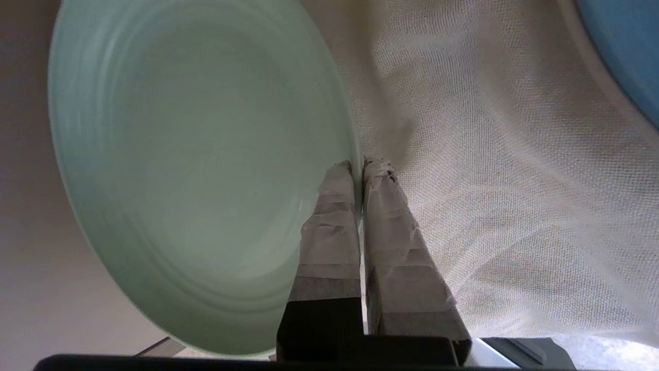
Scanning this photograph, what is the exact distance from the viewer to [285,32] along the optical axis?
143mm

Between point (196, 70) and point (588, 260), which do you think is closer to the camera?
point (588, 260)

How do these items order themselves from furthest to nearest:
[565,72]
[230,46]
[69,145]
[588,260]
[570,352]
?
[570,352] → [69,145] → [230,46] → [588,260] → [565,72]

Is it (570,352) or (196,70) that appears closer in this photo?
(196,70)

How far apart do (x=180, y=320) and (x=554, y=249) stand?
19.8cm

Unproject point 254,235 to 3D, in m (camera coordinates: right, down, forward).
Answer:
(-0.046, 0.028, 0.197)

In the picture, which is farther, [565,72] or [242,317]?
[242,317]

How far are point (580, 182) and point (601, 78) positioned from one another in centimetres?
3.2

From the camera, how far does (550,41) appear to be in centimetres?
9.5

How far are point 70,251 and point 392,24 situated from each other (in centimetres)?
25.8

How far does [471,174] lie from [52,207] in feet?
0.883

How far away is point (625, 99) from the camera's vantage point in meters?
0.085

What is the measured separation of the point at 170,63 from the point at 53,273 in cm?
16.8

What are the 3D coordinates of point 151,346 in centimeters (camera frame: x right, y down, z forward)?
(-14.5, 12.7, 26.3)

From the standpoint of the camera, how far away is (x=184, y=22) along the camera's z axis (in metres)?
0.167

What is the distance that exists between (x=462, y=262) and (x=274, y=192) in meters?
0.101

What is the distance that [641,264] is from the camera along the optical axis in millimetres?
101

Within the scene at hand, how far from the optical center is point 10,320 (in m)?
0.203

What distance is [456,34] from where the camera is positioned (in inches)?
4.33

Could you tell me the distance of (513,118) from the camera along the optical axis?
107 mm

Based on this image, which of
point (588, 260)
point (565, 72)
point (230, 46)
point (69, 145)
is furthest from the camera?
point (69, 145)

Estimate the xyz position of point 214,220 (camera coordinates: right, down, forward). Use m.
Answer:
(-0.073, 0.021, 0.206)

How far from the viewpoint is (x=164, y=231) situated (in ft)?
0.706
